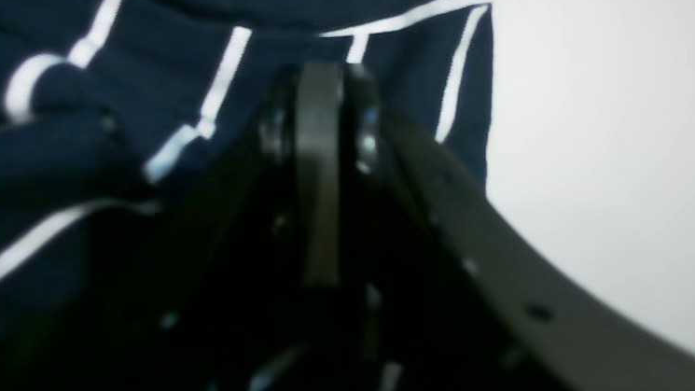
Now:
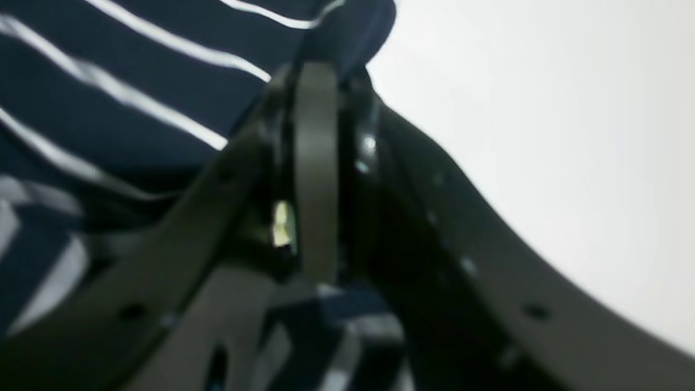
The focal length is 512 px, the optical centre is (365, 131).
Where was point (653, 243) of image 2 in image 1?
out of view
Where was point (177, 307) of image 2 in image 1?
on the gripper
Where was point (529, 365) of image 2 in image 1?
on the gripper
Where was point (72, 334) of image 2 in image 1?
on the gripper
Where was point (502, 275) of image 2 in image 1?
on the gripper
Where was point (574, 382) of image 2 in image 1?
on the gripper
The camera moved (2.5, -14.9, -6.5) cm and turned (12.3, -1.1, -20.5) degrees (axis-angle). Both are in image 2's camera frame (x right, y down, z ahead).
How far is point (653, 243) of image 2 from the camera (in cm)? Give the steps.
In image 1: out of view, so can't triangulate
Depth by eye: about 23.2 cm
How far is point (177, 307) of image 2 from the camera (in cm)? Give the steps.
In image 1: it moves with the camera, so can't triangulate
Depth by eye: about 5.8 cm
